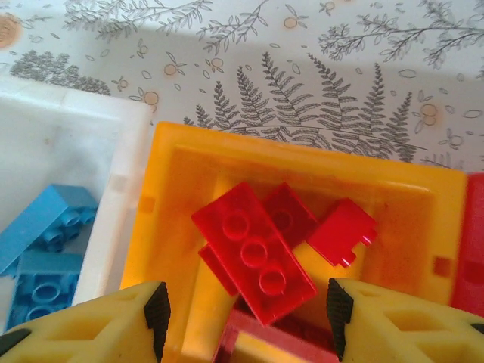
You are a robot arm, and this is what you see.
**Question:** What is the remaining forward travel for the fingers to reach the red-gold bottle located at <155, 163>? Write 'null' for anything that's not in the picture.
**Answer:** null

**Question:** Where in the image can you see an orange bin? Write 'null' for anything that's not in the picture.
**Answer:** <174, 197>

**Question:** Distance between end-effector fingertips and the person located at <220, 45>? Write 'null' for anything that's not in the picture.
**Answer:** null

